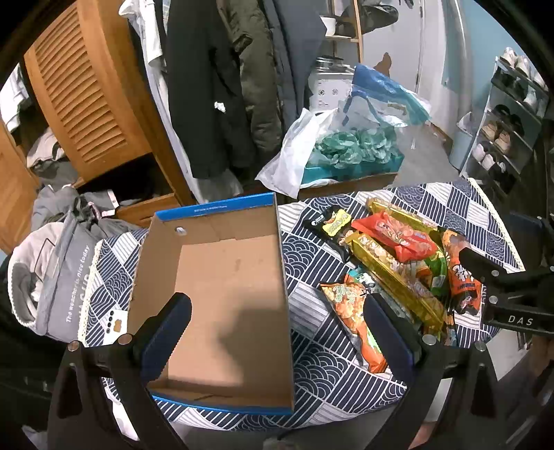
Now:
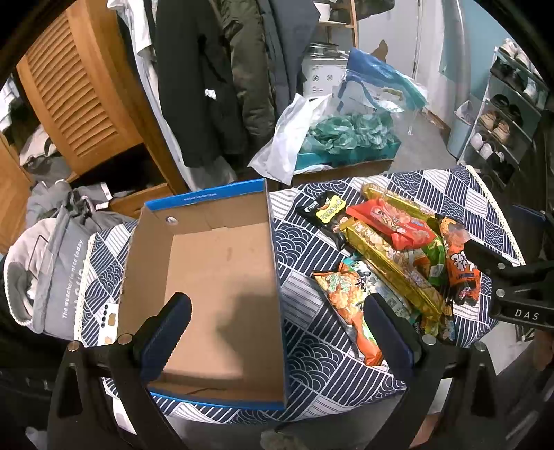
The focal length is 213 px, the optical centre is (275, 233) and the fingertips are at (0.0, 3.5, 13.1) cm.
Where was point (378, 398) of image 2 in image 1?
[381, 405]
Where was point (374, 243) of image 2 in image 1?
[378, 255]
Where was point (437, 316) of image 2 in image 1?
[439, 325]
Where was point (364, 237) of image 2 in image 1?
[369, 250]
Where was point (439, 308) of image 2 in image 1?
[441, 317]
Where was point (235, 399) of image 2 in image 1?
[241, 405]
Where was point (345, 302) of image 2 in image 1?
[350, 312]
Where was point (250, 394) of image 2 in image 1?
[257, 400]
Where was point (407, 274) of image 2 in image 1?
[410, 285]
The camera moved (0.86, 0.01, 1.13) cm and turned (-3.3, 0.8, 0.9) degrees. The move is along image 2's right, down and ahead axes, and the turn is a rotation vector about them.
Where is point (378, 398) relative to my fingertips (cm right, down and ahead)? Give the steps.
Match in image 1: (381, 405)
Lens distortion: too large to triangulate
Depth by eye ≈ 21.2 cm
Right of the camera ≈ 15.0 cm
Down from the camera ≈ 24.1 cm
From the fingertips = (right, down, depth) - fingertips = (15.0, 24.1, 21.2) - (0.0, 3.5, 13.1) = (15.0, 20.6, 8.1) cm
Would the fingertips close on that exact spot? no
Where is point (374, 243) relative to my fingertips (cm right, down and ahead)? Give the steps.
Match in image 1: (378, 255)
Lens distortion: small
With the camera's turn undone = (378, 255) rotated by (3.3, -0.8, -0.9) degrees = (374, 241)
Parallax in y = 241 - 243 = -2 px, too small to triangulate
Depth by eye ≈ 29.4 cm
Right of the camera ≈ 14.7 cm
Down from the camera ≈ 1.5 cm
From the fingertips = (right, down, depth) - fingertips = (14.7, 1.5, 29.4) - (0.0, 3.5, 13.1) = (14.7, -2.0, 16.3) cm
Would the fingertips close on that exact spot? no
